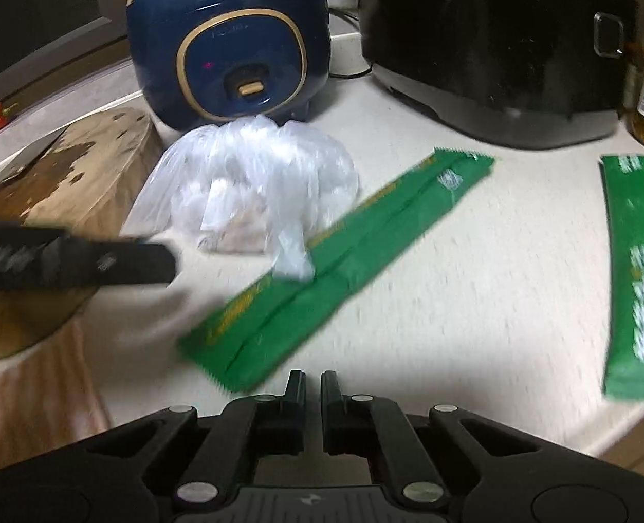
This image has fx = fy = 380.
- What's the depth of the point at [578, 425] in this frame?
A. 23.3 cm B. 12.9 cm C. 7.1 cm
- B.
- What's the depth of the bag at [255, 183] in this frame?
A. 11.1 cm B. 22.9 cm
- B.
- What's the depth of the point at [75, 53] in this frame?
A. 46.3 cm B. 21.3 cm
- A.
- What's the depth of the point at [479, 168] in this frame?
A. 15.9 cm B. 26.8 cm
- B.
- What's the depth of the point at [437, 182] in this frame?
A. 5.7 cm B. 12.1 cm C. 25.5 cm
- C.
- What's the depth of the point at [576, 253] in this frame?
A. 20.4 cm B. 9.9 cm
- A.
